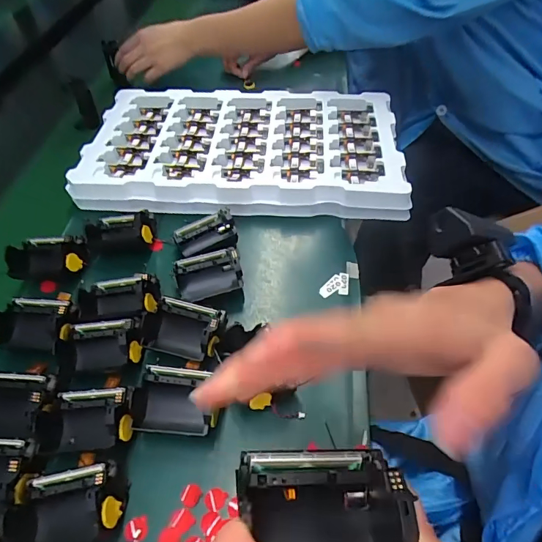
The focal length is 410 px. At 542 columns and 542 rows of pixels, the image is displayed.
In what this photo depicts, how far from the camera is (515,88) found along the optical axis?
0.672 m

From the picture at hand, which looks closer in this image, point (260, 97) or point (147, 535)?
point (147, 535)

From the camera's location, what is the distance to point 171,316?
1.332 ft

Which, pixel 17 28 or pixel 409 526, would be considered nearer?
pixel 409 526

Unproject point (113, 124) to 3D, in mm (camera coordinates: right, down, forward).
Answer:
(-233, -218, 607)

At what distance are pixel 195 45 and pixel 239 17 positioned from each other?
0.356ft

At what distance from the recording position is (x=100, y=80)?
0.862 meters

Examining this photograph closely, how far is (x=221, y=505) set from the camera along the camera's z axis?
12.42 inches

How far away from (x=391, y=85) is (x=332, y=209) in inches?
26.81

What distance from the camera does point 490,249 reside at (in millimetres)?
280

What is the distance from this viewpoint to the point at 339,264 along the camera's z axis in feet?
1.548

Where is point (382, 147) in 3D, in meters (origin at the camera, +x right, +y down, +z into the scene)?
(0.149, -0.165, 0.547)

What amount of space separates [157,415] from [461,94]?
2.342ft

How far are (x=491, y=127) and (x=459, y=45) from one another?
0.504 ft

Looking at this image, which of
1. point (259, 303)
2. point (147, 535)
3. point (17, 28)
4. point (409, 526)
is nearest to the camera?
point (409, 526)

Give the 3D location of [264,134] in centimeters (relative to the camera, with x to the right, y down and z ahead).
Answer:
(-0.9, -19.5, 58.6)

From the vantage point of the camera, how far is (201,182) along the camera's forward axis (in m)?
0.508

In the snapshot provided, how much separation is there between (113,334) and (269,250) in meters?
0.194

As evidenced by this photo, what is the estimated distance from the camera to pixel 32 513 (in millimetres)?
305

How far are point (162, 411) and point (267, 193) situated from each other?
27.9 cm

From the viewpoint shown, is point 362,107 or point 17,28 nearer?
point 362,107

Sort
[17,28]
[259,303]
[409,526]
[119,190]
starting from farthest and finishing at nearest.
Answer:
[17,28]
[119,190]
[259,303]
[409,526]

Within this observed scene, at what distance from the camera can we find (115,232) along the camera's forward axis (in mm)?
492
